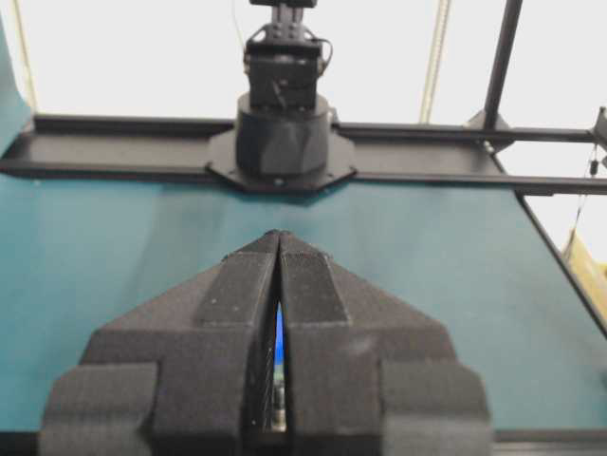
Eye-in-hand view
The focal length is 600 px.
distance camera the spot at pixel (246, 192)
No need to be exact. 79 centimeters.
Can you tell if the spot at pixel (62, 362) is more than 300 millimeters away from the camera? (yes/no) Yes.
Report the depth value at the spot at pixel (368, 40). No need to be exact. 117 centimeters.
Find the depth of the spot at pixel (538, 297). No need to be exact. 61 centimeters.
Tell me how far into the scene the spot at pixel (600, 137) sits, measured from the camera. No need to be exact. 96 centimeters.
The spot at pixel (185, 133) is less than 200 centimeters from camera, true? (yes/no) Yes.
